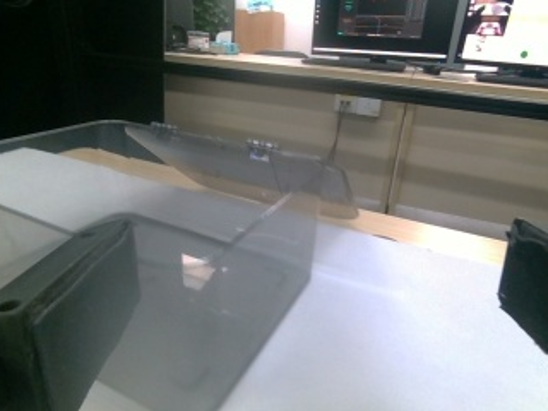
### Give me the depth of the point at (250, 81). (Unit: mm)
1149 millimeters

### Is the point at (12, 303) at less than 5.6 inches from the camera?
yes

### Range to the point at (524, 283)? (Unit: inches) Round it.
3 inches

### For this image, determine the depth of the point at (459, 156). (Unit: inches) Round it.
53 inches

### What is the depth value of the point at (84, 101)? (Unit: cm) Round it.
143 centimeters

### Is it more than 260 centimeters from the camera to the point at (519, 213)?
no

